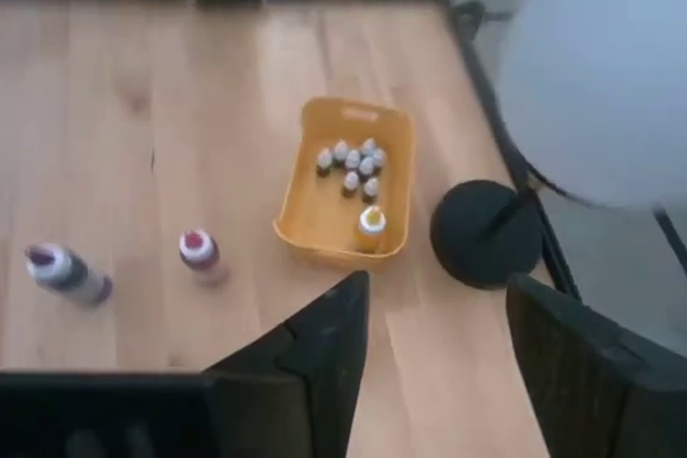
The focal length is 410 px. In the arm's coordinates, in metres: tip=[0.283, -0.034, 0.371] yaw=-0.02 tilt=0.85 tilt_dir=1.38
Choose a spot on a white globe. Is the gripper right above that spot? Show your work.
White globe: pixel (658, 94)
Spot straight below the gripper: (343, 405)
Gap right in the picture ≈ 0.159 m
Gap up in the picture ≈ 0.153 m
Picture right, in the arm's axes = (cos(yaw), sin(yaw)) = (cos(-0.02), sin(-0.02)) = (1.000, -0.020)
Picture up, in the arm's axes = (-sin(yaw), cos(yaw)) = (0.020, 1.000)
Move = gap right × picture right + gap up × picture up = 0.159 × (1.000, -0.020) + 0.153 × (0.020, 1.000) = (0.162, 0.150) m
New position = tip + move = (0.283, -0.034) + (0.162, 0.150) = (0.445, 0.116) m
Length of the move = √(0.162² + 0.150²) = 0.221 m
Lined up (within 0.02 m)? 0.221 ≥ 0.02, so no
